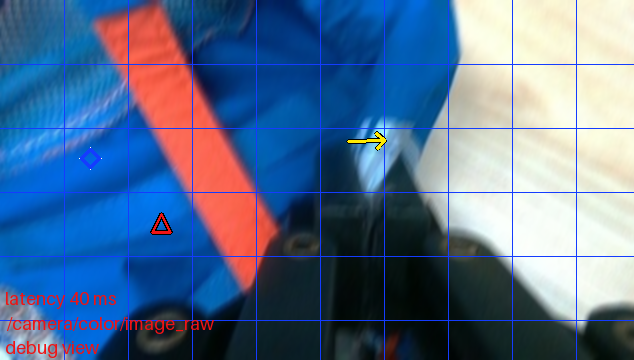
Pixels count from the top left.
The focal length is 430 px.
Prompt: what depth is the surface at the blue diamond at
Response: 91mm.

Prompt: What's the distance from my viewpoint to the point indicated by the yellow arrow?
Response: 94mm.

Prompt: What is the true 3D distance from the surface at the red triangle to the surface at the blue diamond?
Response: 21mm.

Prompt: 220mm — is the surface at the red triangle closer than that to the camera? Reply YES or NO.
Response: YES.

